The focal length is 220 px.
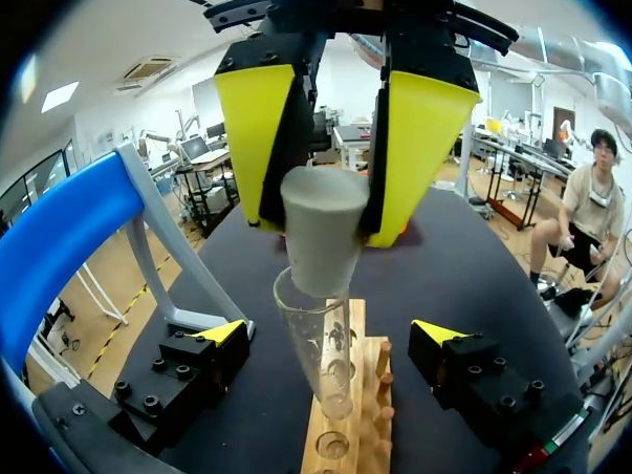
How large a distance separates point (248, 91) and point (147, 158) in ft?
10.056

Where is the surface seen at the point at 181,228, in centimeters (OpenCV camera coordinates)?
(-167.6, -12.0, 241.8)

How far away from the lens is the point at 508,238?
4.908 feet

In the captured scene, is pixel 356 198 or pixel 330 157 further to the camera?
pixel 330 157

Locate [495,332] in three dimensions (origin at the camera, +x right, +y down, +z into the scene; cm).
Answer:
(24.4, 13.1, 21.0)

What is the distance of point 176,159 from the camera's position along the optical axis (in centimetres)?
269.0

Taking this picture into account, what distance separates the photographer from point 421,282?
318mm

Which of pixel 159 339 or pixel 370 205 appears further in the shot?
pixel 159 339

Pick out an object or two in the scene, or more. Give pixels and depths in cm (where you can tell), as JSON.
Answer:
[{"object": "grey stopper", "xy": [319, 227], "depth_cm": 6.6}, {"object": "glass test tube", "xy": [323, 350]}, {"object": "wooden rack", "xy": [350, 426], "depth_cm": 15.1}]

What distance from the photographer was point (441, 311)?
0.265 m

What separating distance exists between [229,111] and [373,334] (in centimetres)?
27.5

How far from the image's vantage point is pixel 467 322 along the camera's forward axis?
23.8cm

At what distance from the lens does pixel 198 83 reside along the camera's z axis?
4277 millimetres

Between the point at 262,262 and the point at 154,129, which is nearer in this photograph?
the point at 262,262

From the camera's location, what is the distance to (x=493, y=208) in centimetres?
195.5

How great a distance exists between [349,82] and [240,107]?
5200 millimetres

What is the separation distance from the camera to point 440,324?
0.248m

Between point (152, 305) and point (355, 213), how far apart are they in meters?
1.913
